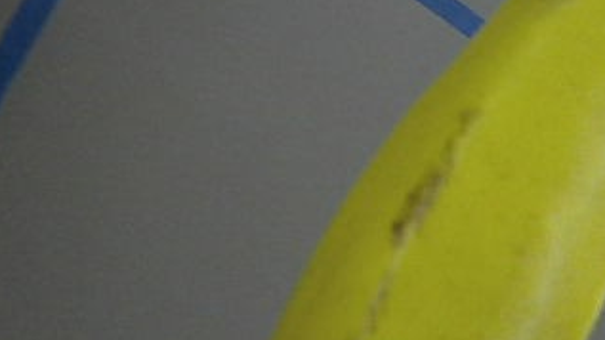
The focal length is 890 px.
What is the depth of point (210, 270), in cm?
32.2
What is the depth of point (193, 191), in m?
0.319
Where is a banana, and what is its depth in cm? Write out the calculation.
Pixel: (439, 316)
Edges: (351, 190), (604, 301)
Size in the image = sqrt((604 - 351)**2 + (301 - 190)**2) = 276 px
Physical size ~ 3.9 cm
Distance from the camera = focal length * physical size / size in the image = 890 * 3.9 / 276 = 12.6 cm
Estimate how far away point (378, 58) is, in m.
0.342
